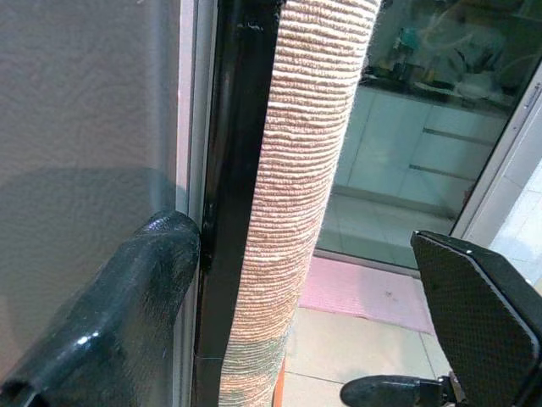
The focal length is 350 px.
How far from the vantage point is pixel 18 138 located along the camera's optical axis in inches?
3.41

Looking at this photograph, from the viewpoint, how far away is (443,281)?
0.280 feet

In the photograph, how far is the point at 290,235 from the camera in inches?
3.76

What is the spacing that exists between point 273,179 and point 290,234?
0.062ft

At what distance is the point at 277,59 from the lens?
2.73 inches

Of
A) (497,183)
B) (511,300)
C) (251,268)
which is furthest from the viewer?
(497,183)

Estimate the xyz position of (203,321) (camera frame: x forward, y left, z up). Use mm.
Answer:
(107, 23, -37)

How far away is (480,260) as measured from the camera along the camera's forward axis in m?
0.075

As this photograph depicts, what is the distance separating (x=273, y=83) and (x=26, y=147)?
6.7 centimetres

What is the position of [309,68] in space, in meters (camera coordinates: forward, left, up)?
(0.072, -0.007, 0.029)

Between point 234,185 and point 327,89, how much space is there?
0.031 m

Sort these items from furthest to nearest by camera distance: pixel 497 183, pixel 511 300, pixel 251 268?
pixel 497 183 > pixel 251 268 > pixel 511 300

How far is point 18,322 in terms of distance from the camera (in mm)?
126

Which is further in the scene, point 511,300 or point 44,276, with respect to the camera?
point 44,276

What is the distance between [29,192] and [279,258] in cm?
7.4

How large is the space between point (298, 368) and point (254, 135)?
3.196 feet

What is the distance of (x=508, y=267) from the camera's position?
0.074 metres

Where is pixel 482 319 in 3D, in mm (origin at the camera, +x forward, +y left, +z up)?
(69, -42, -23)

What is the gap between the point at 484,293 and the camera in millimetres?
69

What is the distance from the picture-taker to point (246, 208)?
8.5cm

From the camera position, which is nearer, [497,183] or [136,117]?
[136,117]

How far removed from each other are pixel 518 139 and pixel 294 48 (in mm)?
1356

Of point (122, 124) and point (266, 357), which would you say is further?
point (266, 357)
